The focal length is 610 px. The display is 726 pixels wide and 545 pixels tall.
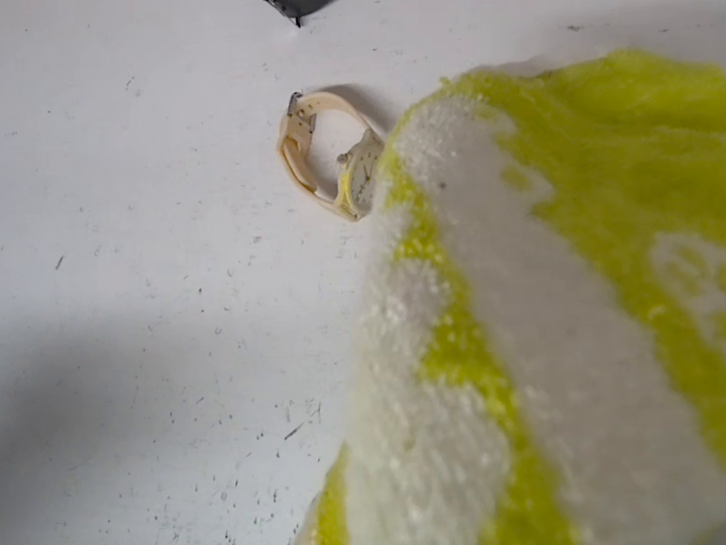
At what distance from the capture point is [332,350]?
0.990 feet

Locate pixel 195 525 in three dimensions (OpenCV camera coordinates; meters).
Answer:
(-0.078, 0.114, 0.316)

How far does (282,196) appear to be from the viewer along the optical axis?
1.094ft

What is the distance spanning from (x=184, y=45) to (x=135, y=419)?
0.207 meters

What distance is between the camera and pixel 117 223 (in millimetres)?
381

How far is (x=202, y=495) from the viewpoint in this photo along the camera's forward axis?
12.47 inches

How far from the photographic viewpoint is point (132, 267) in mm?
369

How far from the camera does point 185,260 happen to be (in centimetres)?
35.3

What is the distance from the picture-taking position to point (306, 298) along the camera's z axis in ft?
1.031

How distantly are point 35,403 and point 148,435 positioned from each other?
83mm

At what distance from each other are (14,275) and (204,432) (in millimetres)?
174

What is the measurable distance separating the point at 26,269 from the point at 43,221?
2.8cm

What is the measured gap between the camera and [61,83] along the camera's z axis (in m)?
0.430

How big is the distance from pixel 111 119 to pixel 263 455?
223mm

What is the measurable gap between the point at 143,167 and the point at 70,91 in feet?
0.295

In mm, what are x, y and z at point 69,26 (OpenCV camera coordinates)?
(-194, -156, 440)

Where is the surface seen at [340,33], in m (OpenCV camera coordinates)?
(-0.010, -0.124, 0.340)

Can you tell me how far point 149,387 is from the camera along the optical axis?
0.345 meters
